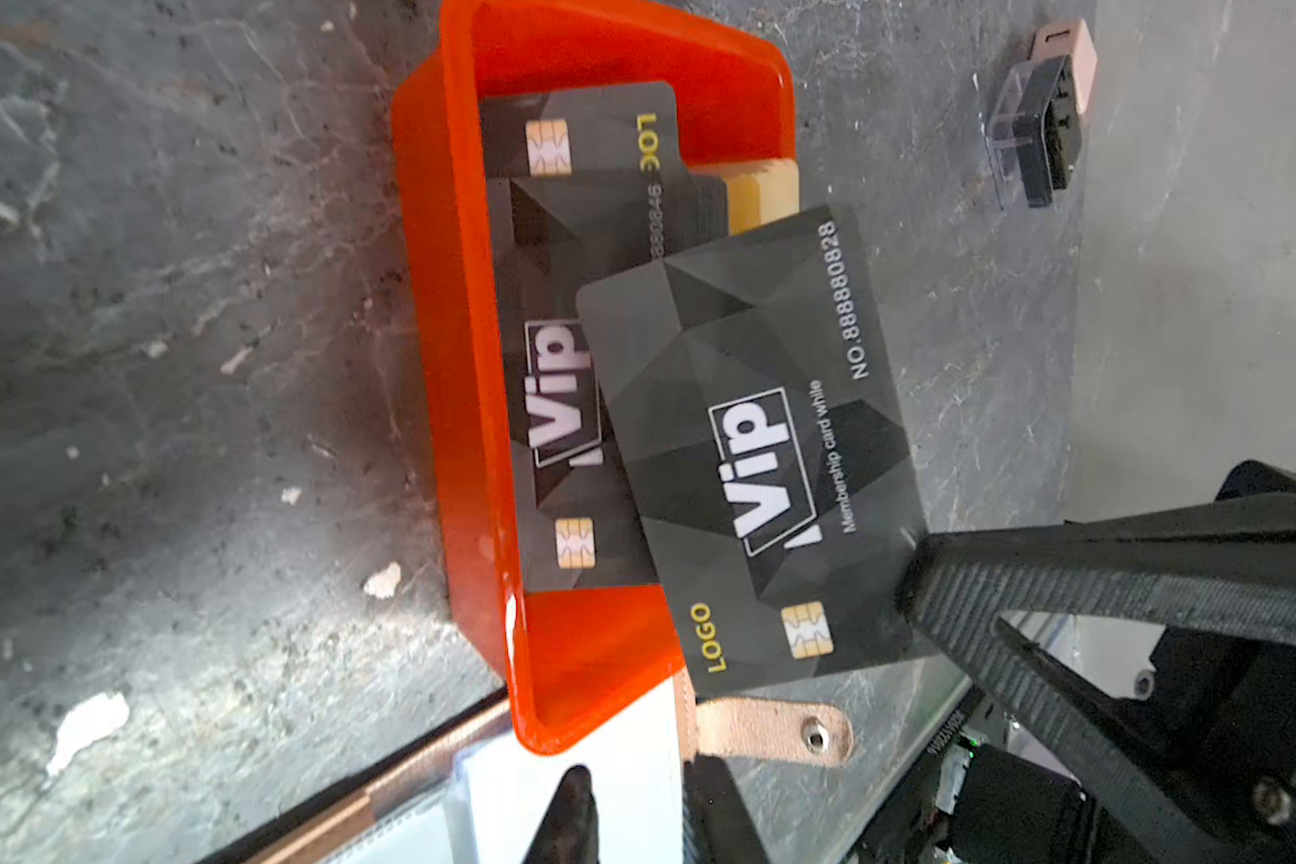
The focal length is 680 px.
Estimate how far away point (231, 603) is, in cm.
12.6
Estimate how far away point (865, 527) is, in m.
0.132
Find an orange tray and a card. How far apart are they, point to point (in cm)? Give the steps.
Orange tray: pixel (536, 32), depth ≈ 12.4 cm
Card: pixel (739, 332), depth ≈ 12.7 cm
Offset across the image ≈ 6.3 cm
Depth offset = 12.7 − 12.4 = 0.3 cm
Total distance = √(offset across the image² + depth offset²) = √(6.3² + 0.3²) = 6.3 cm
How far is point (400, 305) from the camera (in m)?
0.144
